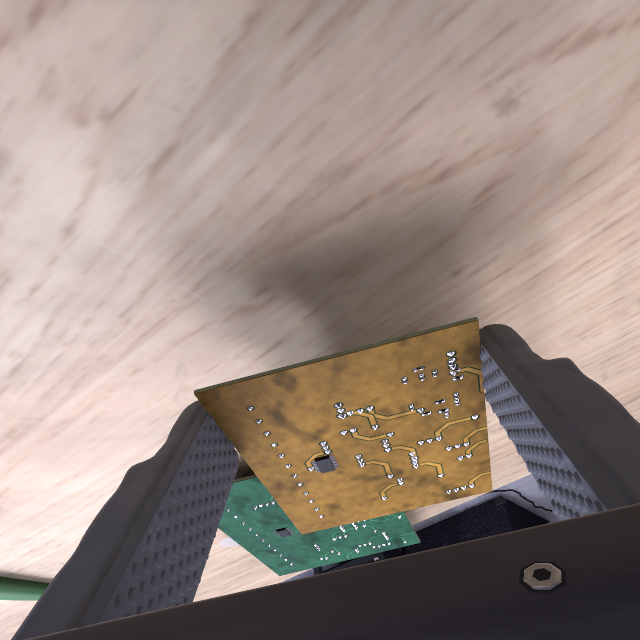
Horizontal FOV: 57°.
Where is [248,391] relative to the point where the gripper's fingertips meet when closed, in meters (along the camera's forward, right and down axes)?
(-0.017, -0.030, -0.004)

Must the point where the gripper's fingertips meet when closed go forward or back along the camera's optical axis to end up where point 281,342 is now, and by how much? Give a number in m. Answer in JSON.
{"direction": "forward", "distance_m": 0.029}

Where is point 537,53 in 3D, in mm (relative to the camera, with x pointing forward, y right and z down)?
(143, 52, -64)

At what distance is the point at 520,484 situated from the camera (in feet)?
8.28

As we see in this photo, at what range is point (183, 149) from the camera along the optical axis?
150 mm

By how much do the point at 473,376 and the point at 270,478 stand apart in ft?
0.26

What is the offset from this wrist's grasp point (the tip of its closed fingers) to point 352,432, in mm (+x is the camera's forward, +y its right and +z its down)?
(7, 1, 12)

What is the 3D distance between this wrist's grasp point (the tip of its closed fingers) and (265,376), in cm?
3.4

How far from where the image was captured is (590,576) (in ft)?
0.20

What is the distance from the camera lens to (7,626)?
0.41 metres

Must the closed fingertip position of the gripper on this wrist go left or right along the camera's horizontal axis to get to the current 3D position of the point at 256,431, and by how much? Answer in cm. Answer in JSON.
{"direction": "left", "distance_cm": 2.9}

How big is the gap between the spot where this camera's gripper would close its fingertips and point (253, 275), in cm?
4.9

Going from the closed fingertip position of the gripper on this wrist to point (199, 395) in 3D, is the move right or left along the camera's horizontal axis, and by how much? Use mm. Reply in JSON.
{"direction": "left", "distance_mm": 43}

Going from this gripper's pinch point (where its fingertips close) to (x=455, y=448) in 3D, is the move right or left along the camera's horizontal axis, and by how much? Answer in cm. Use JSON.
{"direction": "right", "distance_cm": 3.8}

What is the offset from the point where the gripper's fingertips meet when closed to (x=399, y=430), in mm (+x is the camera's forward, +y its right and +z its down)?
(9, 16, 12)

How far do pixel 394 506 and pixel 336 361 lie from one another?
101mm

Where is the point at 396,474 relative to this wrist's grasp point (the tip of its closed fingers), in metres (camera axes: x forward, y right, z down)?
(0.032, 0.018, 0.032)

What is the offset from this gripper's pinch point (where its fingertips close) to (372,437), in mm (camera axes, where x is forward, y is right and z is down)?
(11, 7, 14)

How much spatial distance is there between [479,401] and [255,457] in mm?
74

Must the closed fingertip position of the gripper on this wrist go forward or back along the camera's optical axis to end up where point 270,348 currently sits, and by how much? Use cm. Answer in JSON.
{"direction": "forward", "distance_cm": 3.1}
